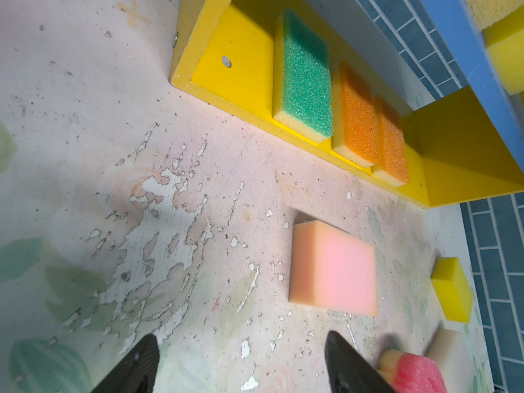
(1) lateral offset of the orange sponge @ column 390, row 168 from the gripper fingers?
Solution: Close to 8.4 inches right.
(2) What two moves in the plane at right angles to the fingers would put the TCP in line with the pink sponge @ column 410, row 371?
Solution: 7.5 inches right and 6.5 inches down should do it.
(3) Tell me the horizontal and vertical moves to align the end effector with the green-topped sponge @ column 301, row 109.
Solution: That's 2.4 inches right and 3.0 inches up.
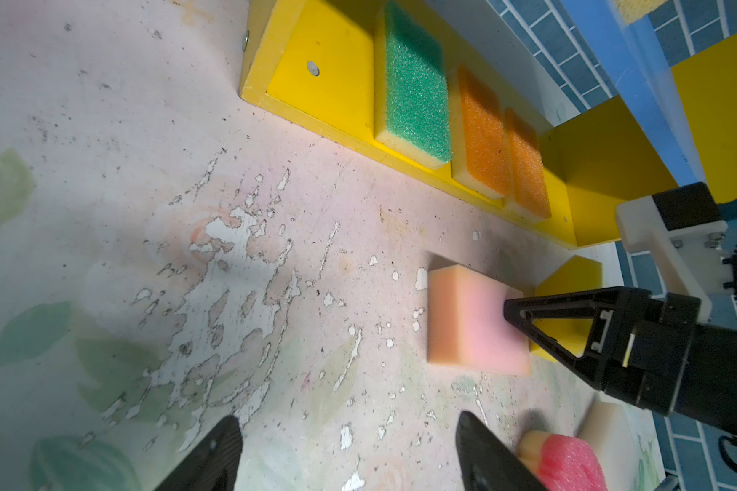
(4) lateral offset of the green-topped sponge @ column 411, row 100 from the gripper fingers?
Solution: Close to 2.1 inches right.
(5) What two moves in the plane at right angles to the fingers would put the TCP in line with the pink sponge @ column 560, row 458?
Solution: 7.4 inches right and 6.5 inches down should do it.
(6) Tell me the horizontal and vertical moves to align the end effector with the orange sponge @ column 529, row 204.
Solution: That's 8.1 inches right and 0.0 inches up.
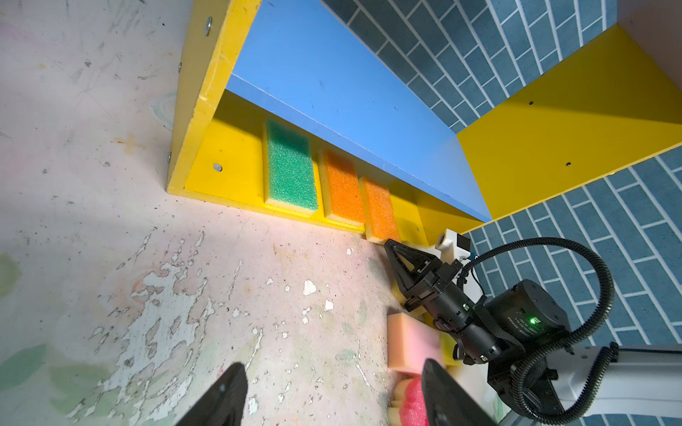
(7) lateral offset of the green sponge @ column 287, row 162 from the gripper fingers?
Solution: Close to 2.1 inches left.
